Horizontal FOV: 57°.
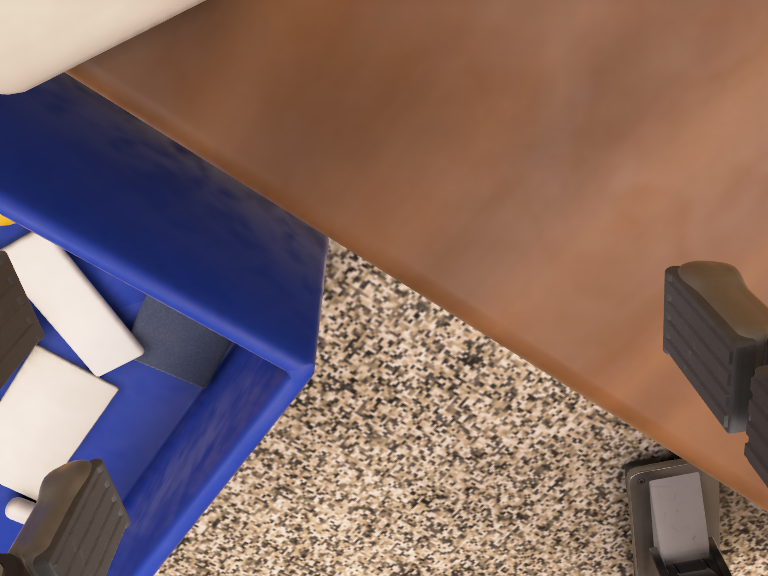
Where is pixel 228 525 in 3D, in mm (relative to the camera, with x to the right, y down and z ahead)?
(-183, 279, 834)

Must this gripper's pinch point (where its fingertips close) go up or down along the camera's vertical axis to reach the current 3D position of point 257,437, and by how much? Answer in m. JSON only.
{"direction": "down", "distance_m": 0.090}

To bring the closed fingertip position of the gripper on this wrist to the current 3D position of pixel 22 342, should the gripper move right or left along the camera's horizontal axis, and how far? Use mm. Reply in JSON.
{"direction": "left", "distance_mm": 66}

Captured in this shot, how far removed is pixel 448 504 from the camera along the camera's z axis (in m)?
0.826

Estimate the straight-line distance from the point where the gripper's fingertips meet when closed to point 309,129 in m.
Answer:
0.069

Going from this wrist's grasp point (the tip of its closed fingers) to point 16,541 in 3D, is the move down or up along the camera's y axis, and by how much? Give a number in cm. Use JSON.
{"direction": "down", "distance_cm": 3.8}

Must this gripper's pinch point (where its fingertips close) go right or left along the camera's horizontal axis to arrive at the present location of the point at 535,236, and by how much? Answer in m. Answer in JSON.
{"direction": "right", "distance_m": 0.049}

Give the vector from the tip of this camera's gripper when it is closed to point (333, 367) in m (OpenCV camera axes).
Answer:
(-0.048, 0.068, 0.579)

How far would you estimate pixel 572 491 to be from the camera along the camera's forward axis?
0.821 meters

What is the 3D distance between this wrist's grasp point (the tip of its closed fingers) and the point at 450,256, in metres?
0.065

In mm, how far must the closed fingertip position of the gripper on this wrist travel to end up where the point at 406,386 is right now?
600

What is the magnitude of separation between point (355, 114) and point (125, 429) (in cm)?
64.5

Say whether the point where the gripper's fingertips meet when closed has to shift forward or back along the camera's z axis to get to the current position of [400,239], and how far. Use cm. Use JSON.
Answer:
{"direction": "forward", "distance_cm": 5.3}

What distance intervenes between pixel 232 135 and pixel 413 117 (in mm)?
49

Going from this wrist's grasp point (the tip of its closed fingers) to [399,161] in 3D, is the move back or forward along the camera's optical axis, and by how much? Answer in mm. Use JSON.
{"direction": "forward", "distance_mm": 42}

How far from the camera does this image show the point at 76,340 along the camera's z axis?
0.673m

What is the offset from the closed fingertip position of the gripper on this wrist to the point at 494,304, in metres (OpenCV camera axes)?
(0.038, -0.009, 0.064)

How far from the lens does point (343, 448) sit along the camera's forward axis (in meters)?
0.783

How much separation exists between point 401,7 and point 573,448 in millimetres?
694

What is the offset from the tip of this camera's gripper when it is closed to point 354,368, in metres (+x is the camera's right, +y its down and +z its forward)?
(-0.026, 0.069, 0.580)
